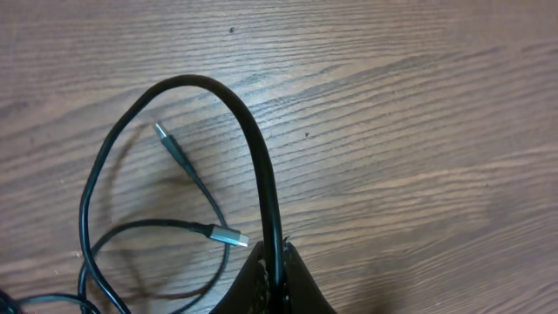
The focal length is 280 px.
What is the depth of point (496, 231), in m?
0.317
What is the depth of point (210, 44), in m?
0.241
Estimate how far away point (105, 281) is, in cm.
22.7
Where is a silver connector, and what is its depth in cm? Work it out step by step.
Pixel: (223, 235)
Edge pixels: (212, 232), (248, 241)
Size in pixels = sqrt((248 - 212)^2 + (241 - 232)^2) = 37 px
Physical size ≈ 3.2 cm
Depth = focal length * physical size / size in pixels = 280 * 3.2 / 37 = 24.2 cm
